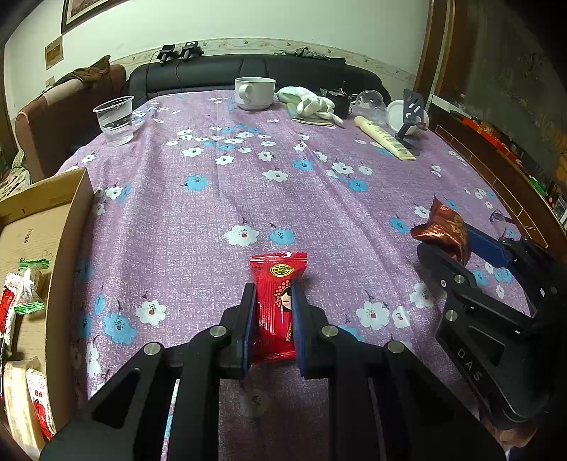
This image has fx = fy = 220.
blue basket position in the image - Not in frame.
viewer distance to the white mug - 37 centimetres.
